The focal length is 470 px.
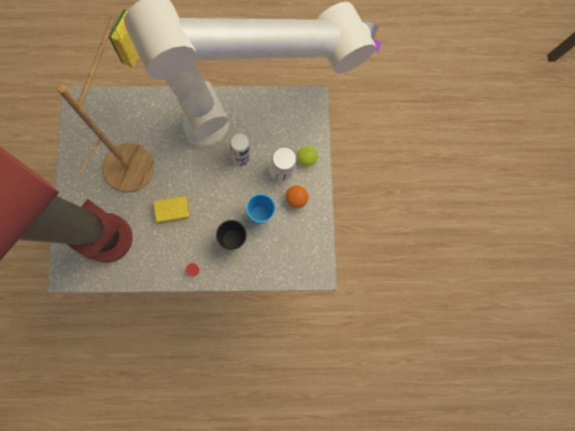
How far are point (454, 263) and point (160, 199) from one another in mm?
1466

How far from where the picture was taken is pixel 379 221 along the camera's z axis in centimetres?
221.7

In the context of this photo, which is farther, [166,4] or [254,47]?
[254,47]

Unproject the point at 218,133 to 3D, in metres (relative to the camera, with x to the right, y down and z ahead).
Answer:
(-0.195, -0.232, 1.318)

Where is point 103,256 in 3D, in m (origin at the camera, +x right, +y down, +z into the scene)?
(-0.494, 0.109, 1.226)

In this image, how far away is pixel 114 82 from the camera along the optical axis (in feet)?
7.333

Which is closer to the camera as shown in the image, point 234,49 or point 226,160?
point 234,49

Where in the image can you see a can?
(240, 149)

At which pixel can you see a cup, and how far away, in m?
(231, 234), 1.298 m

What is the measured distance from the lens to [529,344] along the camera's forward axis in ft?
7.117

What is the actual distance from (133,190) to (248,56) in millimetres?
563

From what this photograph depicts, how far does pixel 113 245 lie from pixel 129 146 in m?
0.292

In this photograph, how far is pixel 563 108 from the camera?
240.6cm

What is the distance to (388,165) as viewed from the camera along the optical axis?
89.49 inches

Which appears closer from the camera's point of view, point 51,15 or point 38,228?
point 38,228

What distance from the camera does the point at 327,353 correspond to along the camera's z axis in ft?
6.832

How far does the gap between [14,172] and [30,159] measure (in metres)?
1.909

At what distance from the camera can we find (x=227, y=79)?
2.288 metres

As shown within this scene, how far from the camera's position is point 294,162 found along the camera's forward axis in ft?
4.039
